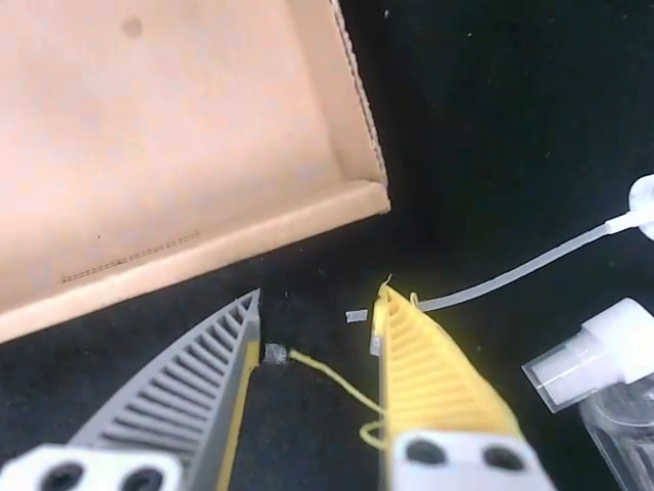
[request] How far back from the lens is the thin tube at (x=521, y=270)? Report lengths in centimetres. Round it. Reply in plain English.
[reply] 16 cm or so.
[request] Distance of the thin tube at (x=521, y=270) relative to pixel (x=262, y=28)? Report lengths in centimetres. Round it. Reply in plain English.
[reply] I get 12 cm.
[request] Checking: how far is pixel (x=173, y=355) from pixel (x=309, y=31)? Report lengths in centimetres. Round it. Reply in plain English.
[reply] Just about 11 cm.
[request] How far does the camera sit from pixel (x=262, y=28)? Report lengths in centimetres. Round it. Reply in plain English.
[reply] It's 16 cm away.
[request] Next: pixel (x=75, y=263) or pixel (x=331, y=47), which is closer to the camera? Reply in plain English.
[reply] That would be pixel (x=331, y=47).
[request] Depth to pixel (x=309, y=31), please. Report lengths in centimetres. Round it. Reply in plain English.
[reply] I'd say 15 cm.
